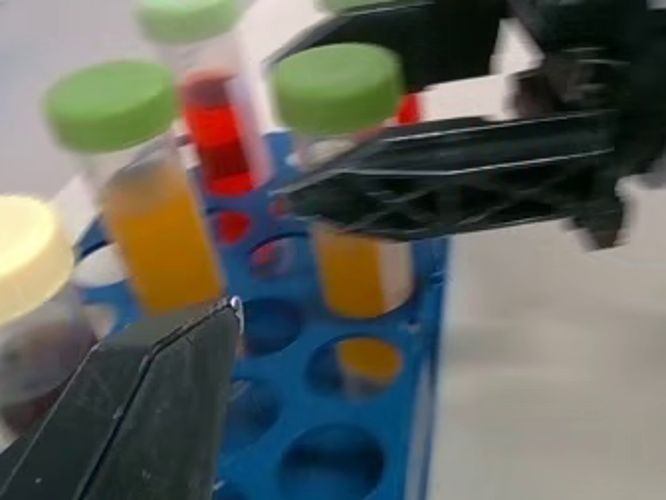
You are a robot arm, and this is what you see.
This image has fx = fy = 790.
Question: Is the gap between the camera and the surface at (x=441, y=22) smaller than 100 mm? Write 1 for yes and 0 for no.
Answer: 0

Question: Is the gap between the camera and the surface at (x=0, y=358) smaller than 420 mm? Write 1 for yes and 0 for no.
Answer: 1

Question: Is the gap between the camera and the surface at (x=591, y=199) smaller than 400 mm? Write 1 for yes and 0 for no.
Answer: 1

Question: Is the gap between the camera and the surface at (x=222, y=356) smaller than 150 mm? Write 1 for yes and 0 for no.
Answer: 1

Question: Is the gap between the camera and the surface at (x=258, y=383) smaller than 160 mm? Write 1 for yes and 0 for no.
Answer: 0

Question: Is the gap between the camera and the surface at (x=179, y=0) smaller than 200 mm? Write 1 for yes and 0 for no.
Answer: 0

